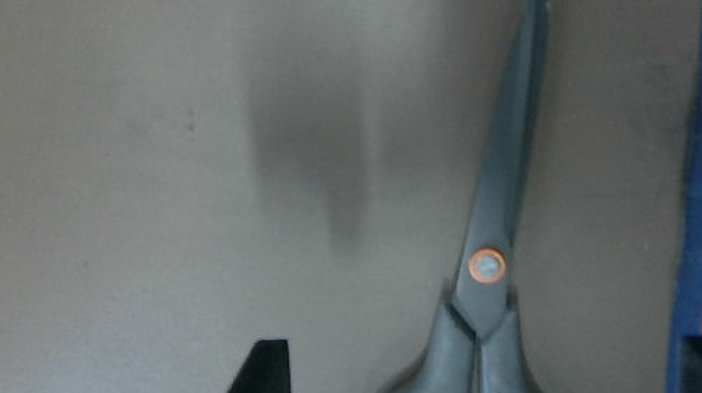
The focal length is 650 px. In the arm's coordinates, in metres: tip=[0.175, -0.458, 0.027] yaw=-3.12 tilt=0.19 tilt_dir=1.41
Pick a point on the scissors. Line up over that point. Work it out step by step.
Scissors: pixel (476, 322)
Spot straight below the gripper: (474, 282)
Gap right in the image: about 0.001 m
Gap up in the image: about -0.015 m
Image right, in the arm's axes = (cos(yaw), sin(yaw)) = (cos(-3.12), sin(-3.12)) = (-1.000, -0.022)
Image up, in the arm's axes = (-sin(yaw), cos(yaw)) = (0.022, -1.000)
Move = gap right * image right + gap up * image up = 0.001 * (-1.000, -0.022) + (-0.015) * (0.022, -1.000) = (-0.001, 0.015) m
New position = tip + move = (0.175, -0.458) + (-0.001, 0.015) = (0.174, -0.443) m
Length of the move = sqrt((-0.001)^2 + 0.015^2) = 0.015 m
Lined up already (within 0.02 m)? 0.015 < 0.02, so yes
